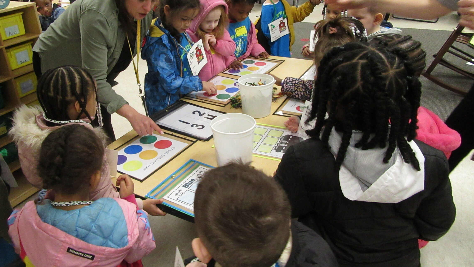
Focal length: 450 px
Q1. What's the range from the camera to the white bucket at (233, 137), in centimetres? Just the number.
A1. 152.0

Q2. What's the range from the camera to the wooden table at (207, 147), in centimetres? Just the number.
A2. 177.2

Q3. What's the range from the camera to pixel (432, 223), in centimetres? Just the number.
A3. 140.7

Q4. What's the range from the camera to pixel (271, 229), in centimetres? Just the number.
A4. 106.7

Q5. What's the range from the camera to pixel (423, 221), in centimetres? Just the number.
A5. 141.4

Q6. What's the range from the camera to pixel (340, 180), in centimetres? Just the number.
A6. 133.7

